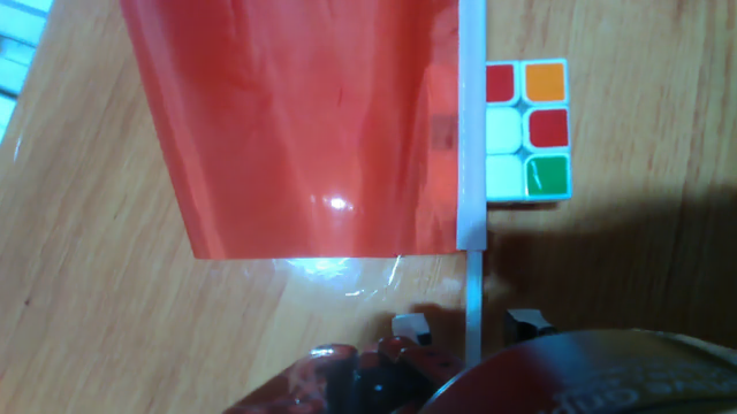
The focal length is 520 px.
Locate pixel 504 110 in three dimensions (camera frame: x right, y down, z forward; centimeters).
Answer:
(4.9, -3.8, 20.0)

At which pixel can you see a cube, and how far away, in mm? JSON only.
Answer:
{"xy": [526, 130], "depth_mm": 201}

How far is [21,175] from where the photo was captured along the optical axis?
25.9 centimetres

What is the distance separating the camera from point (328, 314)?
25.9 centimetres

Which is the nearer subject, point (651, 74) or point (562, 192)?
point (562, 192)

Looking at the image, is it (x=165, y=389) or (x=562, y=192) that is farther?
(x=165, y=389)

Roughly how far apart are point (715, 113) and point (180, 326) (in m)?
0.283

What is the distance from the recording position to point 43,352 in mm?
261

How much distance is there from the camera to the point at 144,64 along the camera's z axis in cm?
24.7

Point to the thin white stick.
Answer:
[471, 305]

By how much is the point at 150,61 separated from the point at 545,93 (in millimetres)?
178

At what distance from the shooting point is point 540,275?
258 mm

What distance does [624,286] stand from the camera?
258 mm

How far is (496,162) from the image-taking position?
0.201m

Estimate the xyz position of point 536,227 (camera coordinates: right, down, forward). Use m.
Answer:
(0.079, 0.008, 0.257)

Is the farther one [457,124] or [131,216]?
[131,216]

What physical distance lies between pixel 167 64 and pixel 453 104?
137mm

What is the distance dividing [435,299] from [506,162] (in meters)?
0.088

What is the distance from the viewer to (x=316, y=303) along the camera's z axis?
259 mm

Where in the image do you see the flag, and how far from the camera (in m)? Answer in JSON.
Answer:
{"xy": [311, 127], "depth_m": 0.248}
